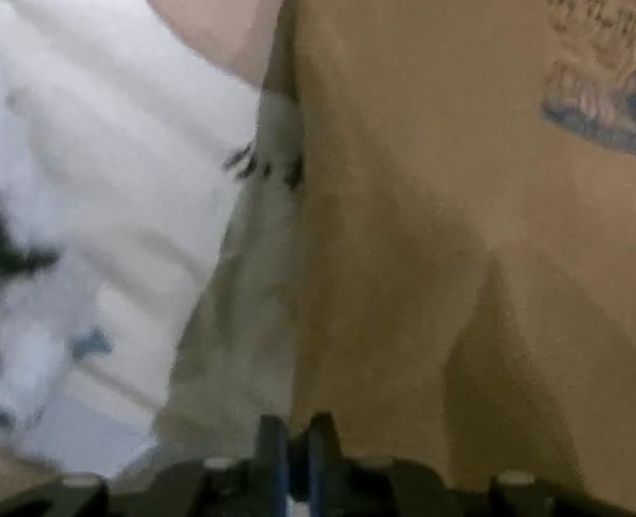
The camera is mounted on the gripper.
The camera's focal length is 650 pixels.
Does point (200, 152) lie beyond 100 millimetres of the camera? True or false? True
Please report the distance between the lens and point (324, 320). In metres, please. Roughly 0.275 metres
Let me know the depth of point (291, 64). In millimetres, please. Roughly 283 millimetres
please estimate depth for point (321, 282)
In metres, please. Roughly 0.274 metres
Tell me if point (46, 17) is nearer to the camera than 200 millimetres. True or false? False
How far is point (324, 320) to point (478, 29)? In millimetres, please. Roughly 176 millimetres
